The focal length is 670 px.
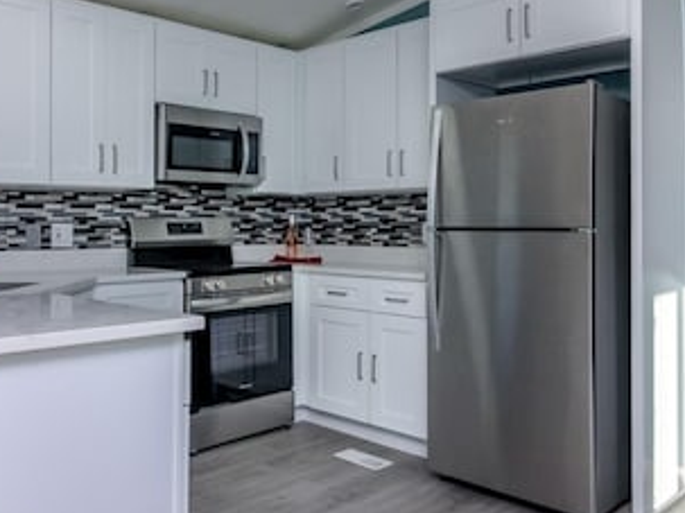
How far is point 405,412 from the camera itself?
3445mm

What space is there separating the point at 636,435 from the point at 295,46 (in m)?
3.09

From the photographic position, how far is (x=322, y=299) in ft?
12.5

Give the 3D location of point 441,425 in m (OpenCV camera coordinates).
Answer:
(0.43, 0.75, 3.10)

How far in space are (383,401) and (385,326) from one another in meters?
0.38

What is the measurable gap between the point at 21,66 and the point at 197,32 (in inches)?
41.1

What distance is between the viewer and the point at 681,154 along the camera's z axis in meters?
3.05

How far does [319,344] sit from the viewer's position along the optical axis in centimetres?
385

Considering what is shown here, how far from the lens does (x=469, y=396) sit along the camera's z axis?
3.00m

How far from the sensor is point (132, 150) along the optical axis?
341cm

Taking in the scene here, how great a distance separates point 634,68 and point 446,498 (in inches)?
75.0

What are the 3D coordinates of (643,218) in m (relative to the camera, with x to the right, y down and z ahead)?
(1.16, -0.16, 2.71)

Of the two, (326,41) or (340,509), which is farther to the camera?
(326,41)

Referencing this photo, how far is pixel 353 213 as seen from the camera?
436 centimetres

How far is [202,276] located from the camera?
11.2ft

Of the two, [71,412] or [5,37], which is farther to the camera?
[5,37]

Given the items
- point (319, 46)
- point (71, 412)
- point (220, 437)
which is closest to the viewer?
point (71, 412)

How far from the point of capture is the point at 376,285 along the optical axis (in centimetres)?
354

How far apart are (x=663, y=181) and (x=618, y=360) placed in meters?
0.77

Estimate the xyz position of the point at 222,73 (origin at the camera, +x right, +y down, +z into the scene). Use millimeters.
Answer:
(-706, -1067, 3806)

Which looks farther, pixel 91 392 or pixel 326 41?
pixel 326 41

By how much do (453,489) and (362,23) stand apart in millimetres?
2812

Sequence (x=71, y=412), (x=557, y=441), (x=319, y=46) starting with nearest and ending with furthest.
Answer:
(x=71, y=412) → (x=557, y=441) → (x=319, y=46)
